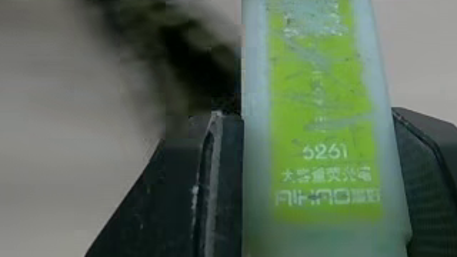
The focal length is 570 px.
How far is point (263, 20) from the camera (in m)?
0.100
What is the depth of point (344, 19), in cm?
9.9
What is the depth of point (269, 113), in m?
0.088
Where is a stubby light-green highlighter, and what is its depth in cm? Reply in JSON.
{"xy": [329, 230], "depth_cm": 7.7}
